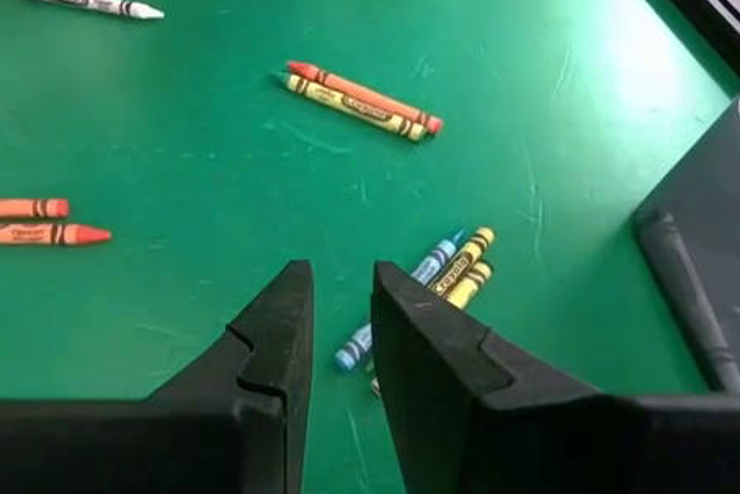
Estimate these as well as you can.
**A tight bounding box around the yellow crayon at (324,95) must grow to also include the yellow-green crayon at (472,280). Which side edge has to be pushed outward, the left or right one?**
right

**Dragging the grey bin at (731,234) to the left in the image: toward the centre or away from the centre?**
toward the centre

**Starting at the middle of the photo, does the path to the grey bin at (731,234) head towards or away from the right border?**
towards

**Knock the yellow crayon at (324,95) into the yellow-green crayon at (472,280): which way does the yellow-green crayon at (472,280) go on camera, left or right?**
right

